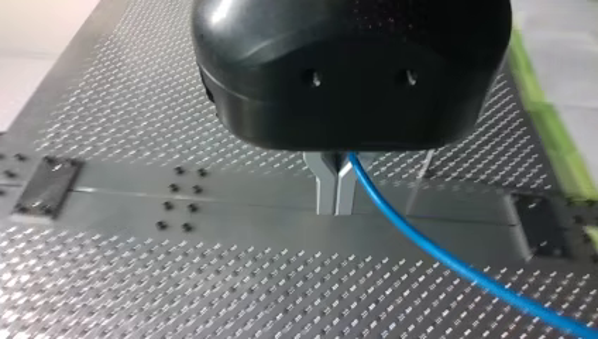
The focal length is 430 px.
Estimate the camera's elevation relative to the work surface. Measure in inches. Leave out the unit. 17.1
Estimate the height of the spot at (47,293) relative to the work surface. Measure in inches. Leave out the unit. 0.0
